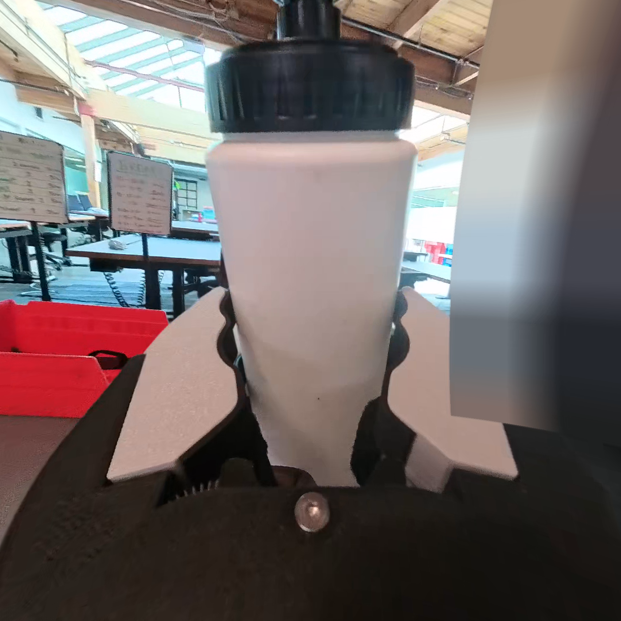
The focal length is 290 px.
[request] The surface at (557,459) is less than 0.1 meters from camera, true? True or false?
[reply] True.
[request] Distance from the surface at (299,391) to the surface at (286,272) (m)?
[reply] 0.049
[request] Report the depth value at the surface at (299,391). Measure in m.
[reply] 0.114
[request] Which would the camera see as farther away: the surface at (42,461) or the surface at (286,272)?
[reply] surface at (42,461)
